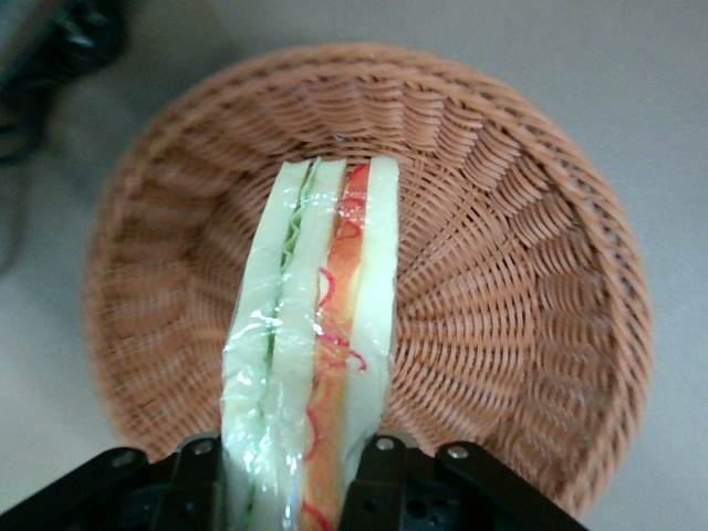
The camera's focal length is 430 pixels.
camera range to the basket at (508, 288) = 23.0 centimeters
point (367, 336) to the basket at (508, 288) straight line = 12.2 centimeters
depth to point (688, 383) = 23.8 centimeters
